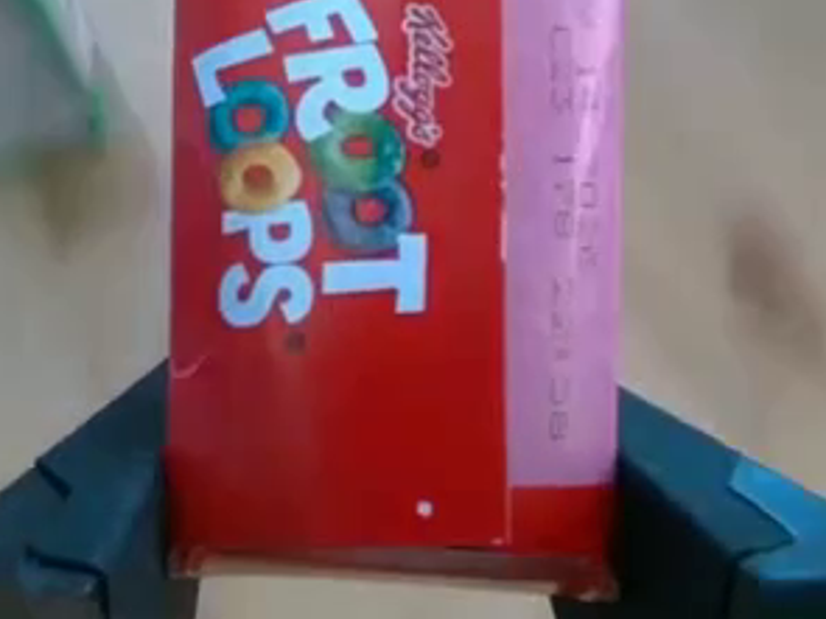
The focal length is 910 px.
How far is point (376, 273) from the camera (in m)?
0.074
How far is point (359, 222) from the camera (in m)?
0.074
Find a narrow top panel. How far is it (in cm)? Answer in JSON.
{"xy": [208, 499], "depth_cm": 7.3}
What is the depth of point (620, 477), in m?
0.076
